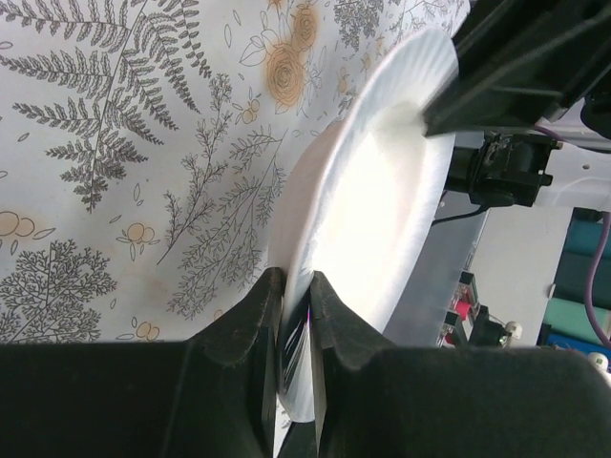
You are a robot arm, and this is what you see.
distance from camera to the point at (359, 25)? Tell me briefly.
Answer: From where the picture was taken, the point at (359, 25) is about 13.0 inches away.
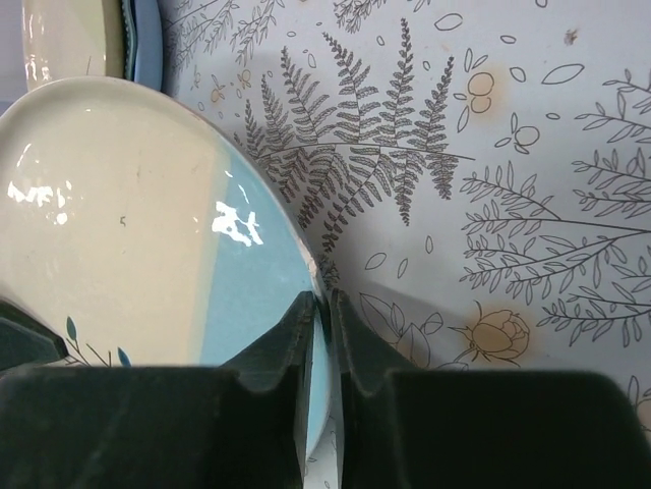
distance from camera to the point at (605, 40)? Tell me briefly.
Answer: From where the picture was taken, the point at (605, 40) is about 4.2 inches away.
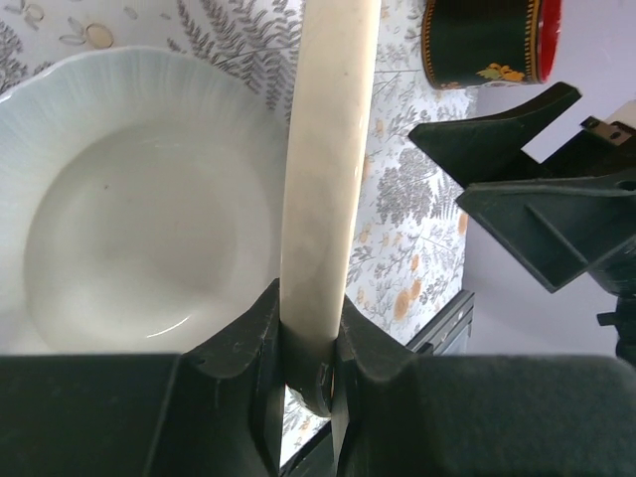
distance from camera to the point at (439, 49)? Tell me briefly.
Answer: From where the picture was taken, the point at (439, 49) is about 15.8 inches away.
